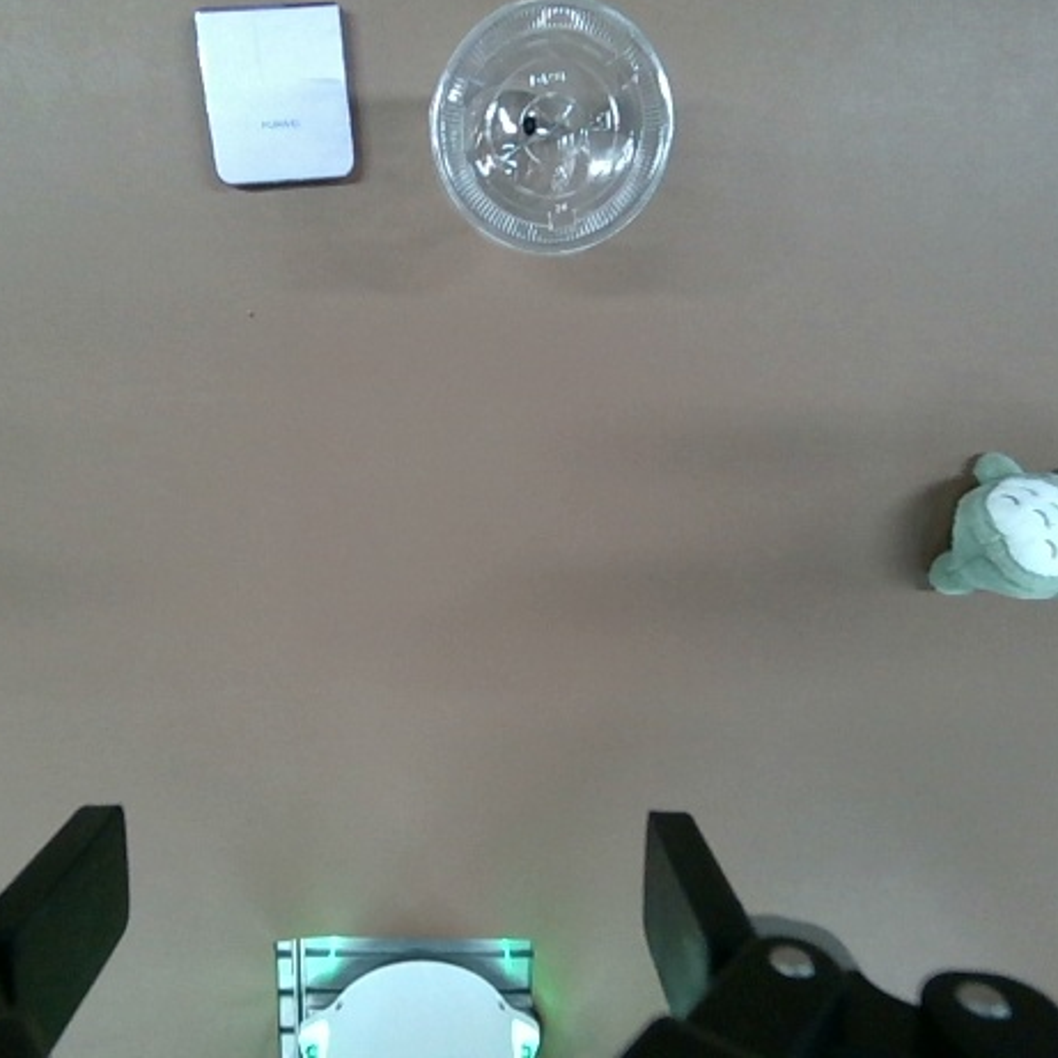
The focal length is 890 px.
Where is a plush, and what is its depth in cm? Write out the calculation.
Location: (1036, 535)
Edge pixels: (1022, 598), (1035, 473)
Span in pixels = sqrt((1035 - 1022)**2 + (598 - 473)**2) = 126 px
Actual span ~ 7.5 cm
Depth = focal length * actual span / span in pixels = 890 * 7.5 / 126 = 53.0 cm
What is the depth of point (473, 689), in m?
0.605
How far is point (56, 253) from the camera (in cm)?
50.1
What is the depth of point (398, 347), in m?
0.525
